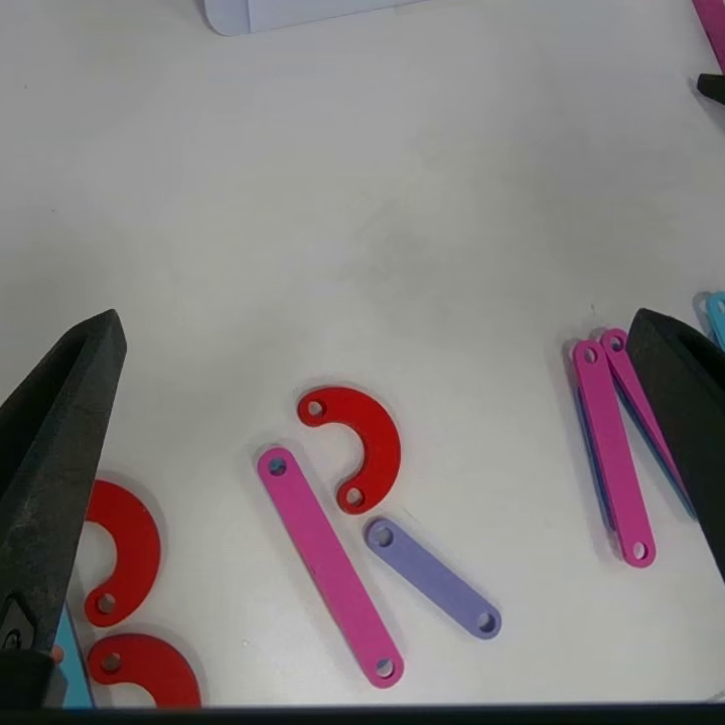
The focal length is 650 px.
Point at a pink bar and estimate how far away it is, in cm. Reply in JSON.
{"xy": [342, 592], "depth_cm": 32.3}
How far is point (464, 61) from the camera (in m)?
0.42
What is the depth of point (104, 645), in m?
0.30
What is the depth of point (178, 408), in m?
0.34
